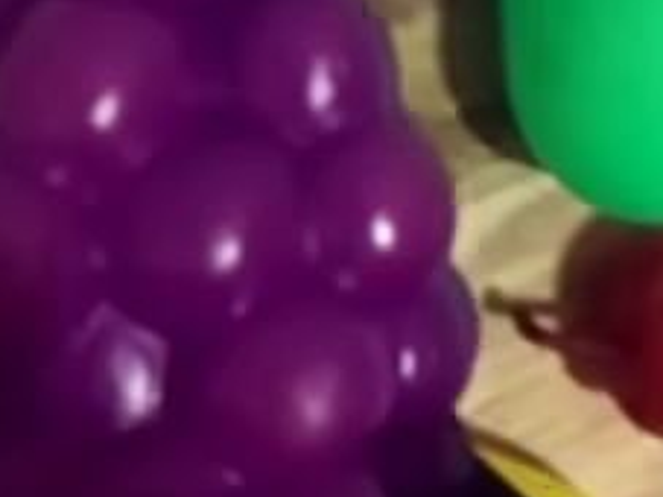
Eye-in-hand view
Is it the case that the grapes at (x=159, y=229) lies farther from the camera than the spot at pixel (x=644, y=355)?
No.
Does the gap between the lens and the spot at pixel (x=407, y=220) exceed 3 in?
Yes.
